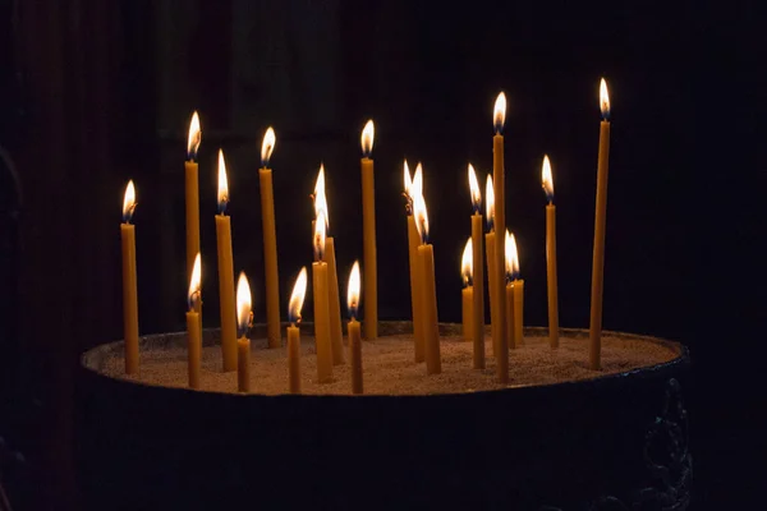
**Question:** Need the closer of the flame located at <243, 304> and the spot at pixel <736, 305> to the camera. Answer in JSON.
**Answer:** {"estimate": "flame located at <243, 304>"}

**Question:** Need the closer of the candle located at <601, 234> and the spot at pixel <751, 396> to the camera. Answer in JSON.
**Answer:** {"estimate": "candle located at <601, 234>"}

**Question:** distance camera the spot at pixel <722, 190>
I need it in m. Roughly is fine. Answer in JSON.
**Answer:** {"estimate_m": 1.39}

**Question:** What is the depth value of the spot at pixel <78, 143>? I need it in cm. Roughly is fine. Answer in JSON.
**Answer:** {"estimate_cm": 139}

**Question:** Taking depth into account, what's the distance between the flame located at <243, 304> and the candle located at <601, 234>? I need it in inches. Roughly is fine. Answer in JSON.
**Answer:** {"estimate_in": 10}

